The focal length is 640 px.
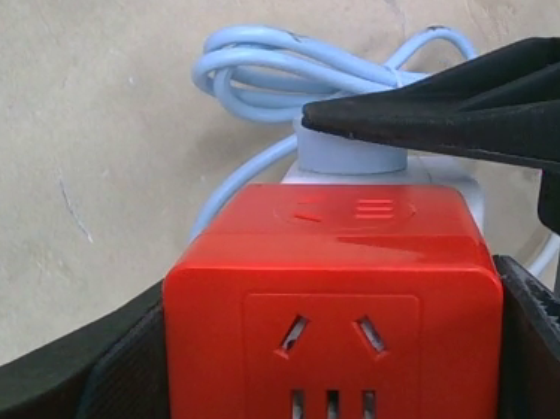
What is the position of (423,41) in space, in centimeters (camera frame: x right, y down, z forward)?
(7.4, -8.7, 31.8)

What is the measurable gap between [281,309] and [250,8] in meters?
0.258

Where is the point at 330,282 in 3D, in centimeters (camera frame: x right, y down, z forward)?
(0.9, 1.2, 10.8)

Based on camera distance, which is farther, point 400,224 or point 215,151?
point 215,151

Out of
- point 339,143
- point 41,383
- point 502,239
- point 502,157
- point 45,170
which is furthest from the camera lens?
point 502,239

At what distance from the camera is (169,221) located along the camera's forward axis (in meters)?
0.316

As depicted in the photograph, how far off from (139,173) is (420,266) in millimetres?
227

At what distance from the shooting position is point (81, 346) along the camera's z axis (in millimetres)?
101

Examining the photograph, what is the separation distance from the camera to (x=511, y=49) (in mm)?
176

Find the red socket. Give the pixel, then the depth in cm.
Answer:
[332, 351], 11.1 cm

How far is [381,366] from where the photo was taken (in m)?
0.110

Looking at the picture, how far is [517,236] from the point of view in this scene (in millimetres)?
363

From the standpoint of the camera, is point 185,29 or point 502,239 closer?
point 185,29

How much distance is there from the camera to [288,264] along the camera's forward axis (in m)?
0.111

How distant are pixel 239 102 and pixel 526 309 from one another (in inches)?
6.40

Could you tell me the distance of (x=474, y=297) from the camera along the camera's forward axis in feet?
0.348

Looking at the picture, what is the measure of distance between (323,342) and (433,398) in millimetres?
21

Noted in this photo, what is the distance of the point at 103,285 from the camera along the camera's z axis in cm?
30.5
